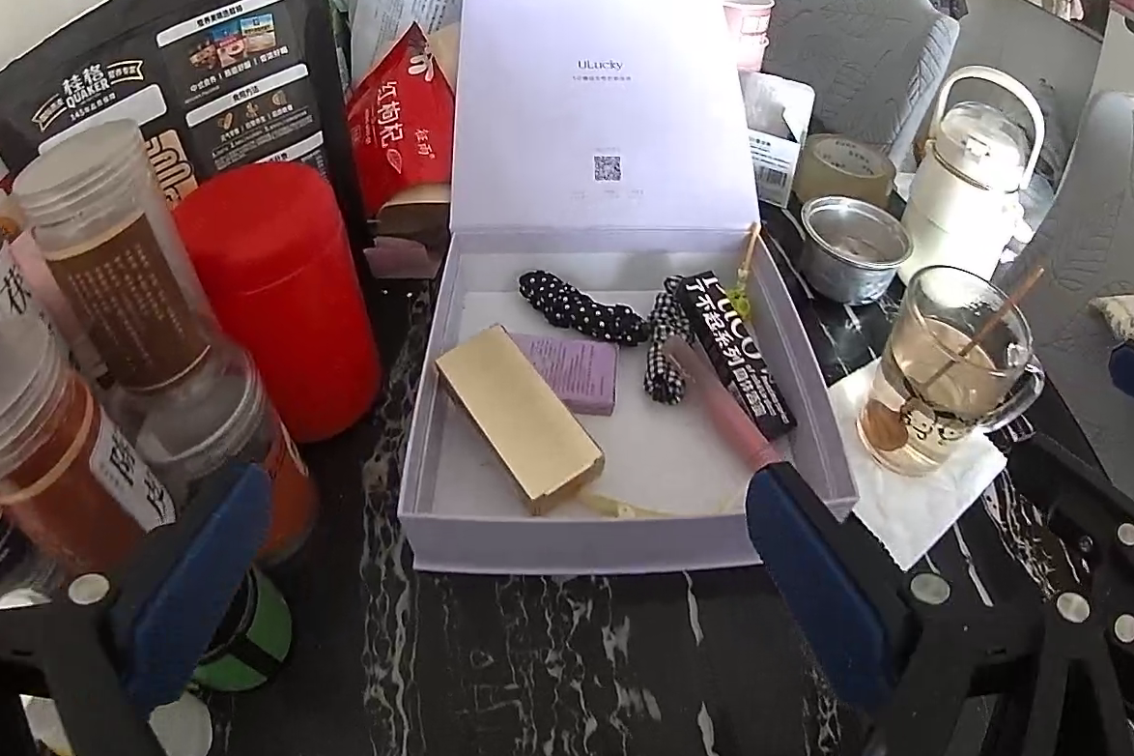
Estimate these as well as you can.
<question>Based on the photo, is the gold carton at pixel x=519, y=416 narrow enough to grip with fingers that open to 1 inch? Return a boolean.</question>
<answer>false</answer>
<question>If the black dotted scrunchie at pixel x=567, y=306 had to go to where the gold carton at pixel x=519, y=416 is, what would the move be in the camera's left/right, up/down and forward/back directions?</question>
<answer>left 1.4 inches, down 2.1 inches, back 3.8 inches</answer>
